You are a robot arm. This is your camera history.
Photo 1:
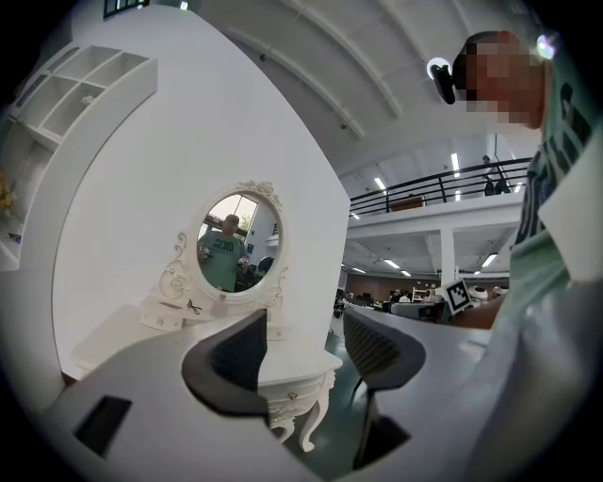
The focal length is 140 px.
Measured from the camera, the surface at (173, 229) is 0.5 m away.
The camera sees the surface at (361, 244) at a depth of 4.2 m.
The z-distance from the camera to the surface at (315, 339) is 1.0 m.
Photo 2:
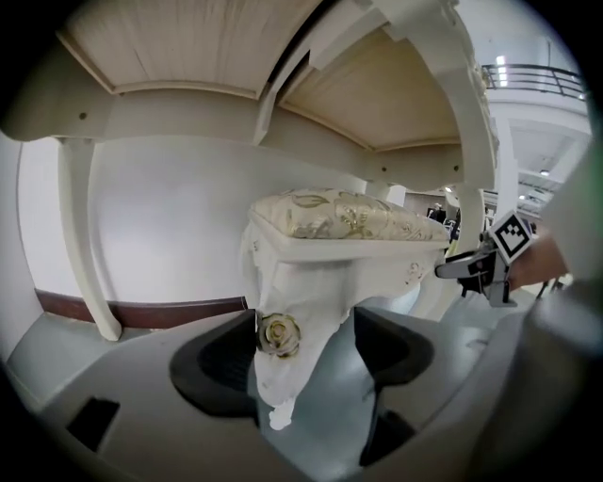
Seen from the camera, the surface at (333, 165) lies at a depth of 0.4 m.
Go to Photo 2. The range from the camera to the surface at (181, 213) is 0.3 m.
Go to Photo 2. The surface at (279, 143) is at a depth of 0.3 m.
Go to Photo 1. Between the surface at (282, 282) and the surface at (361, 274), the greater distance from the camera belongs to the surface at (361, 274).
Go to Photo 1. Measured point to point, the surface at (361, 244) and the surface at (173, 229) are 4.4 m apart.
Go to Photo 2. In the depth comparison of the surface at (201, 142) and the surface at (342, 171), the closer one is the surface at (201, 142).
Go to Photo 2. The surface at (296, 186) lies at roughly 0.4 m from the camera.
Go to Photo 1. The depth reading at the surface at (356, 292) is 6.4 m.
